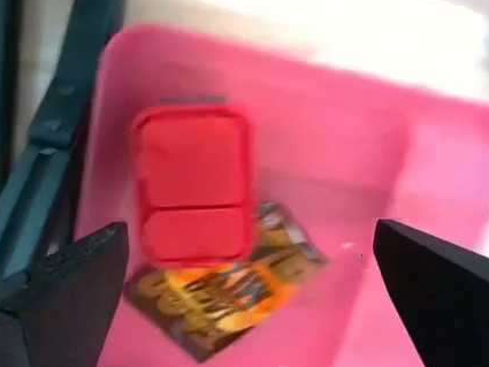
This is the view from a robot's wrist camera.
If I wanted my jaws lined up with the orange-and-dark printed sachet at (227,282), how far would I slide sideways? (Unit: inches) Just the number. Use signs: + is right.
-0.2

lateral delta fingertips to the small red rectangular packet at (193,184)
(Unit: inches) Just the number. Positive means right.
-0.8

Quick one: lateral offset from the jaws to the shallow pink plastic tray at (445,206)? (Unit: inches) Just the number. Count right as positive.
+5.4

